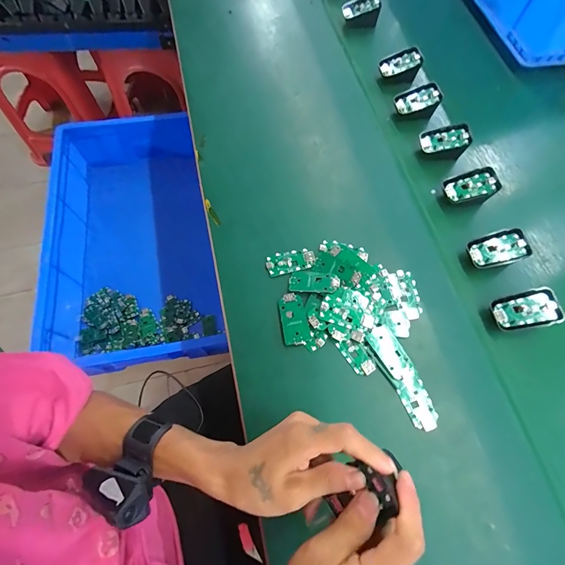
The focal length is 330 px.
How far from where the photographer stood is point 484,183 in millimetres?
468

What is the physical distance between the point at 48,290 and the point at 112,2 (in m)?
0.90

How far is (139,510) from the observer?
0.28 meters

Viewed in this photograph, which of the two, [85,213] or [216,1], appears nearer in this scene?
[216,1]

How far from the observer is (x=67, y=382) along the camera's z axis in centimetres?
32.6

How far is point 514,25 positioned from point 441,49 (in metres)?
0.21

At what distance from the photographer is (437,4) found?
31.40 inches

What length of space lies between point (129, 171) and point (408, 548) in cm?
108.6

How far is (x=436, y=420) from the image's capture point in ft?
1.21

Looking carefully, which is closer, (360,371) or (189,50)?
(360,371)

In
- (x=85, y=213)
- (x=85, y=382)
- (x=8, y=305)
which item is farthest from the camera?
(x=8, y=305)

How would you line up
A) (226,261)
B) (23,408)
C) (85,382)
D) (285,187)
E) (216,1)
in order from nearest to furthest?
(23,408), (85,382), (226,261), (285,187), (216,1)

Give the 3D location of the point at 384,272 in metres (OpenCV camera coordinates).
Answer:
(0.135, -0.013, 0.438)

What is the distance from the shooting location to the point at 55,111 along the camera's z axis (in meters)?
1.57

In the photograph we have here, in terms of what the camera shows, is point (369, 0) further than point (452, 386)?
Yes

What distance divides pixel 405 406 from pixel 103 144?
0.98 meters

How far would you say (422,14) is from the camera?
2.710 ft

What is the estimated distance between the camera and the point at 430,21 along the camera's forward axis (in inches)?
32.19

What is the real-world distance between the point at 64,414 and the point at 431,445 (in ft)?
1.25

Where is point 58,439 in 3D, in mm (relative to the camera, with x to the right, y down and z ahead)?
(-216, 151, 319)

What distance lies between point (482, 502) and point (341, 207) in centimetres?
38.1

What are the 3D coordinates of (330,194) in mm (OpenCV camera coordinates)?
(70, -130, 487)

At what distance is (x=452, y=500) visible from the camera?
0.34 m
